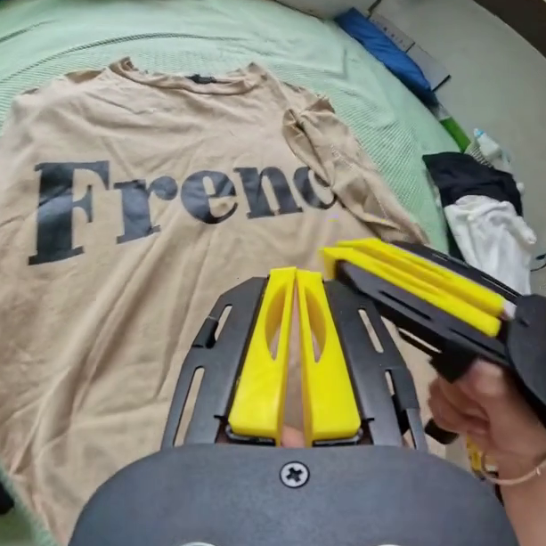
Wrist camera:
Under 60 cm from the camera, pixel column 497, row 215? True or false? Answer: true
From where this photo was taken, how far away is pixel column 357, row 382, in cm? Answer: 7.0 cm
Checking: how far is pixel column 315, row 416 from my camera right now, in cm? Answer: 6.2 cm
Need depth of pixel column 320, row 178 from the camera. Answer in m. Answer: 0.320 m
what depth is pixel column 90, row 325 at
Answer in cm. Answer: 16.8 cm
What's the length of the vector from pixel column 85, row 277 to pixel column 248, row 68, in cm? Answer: 41.2 cm
